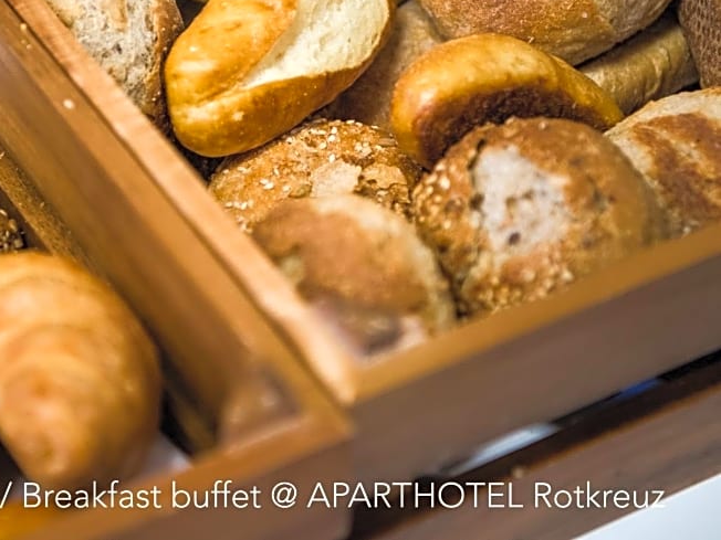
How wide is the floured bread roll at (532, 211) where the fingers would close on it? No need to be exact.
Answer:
I'd put it at 79 millimetres.
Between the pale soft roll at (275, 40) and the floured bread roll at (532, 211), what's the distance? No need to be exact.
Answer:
Looks like 123 millimetres.
